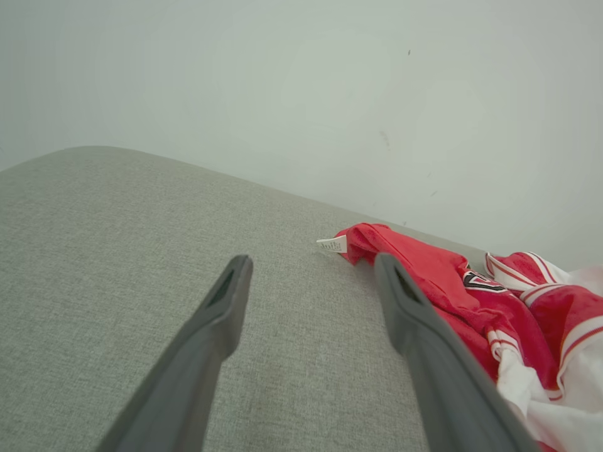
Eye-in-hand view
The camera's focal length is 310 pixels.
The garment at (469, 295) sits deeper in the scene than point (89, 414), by 116 millimetres.
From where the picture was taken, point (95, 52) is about 566 millimetres away.
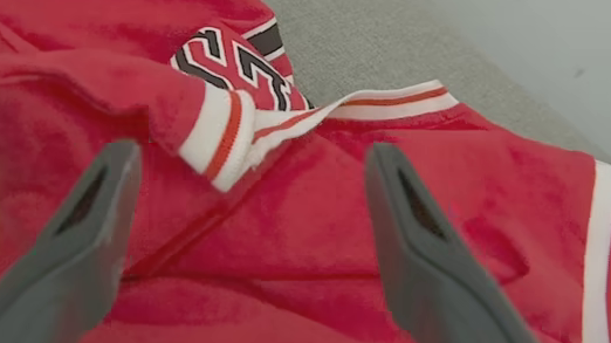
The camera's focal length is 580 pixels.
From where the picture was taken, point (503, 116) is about 313 millimetres away.
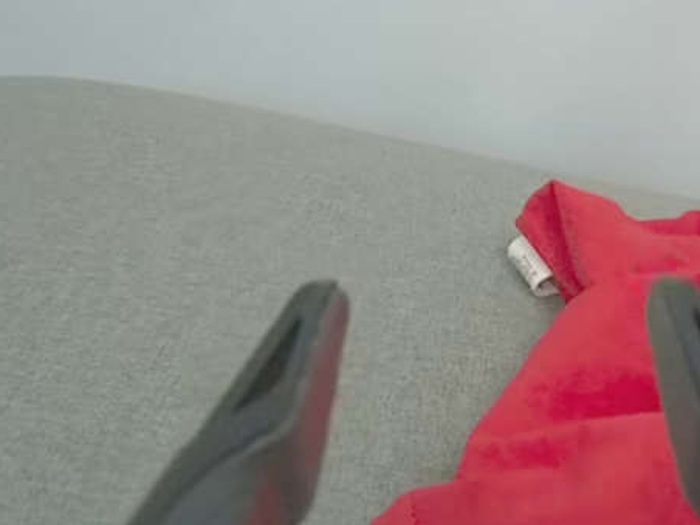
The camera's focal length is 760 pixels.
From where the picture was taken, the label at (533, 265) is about 298 millimetres away.
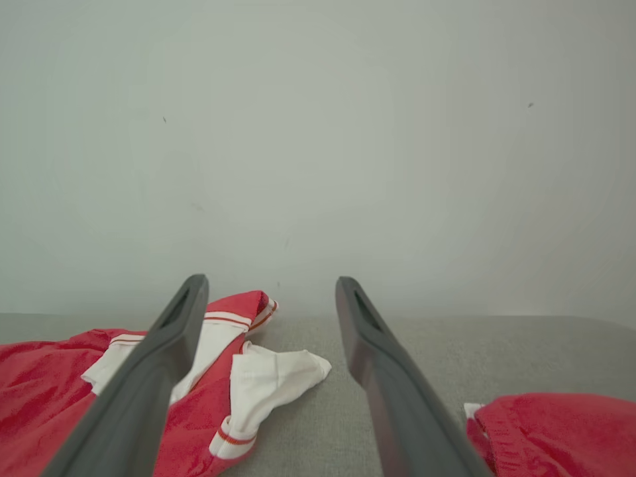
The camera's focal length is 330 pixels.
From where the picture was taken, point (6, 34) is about 438 millimetres away.
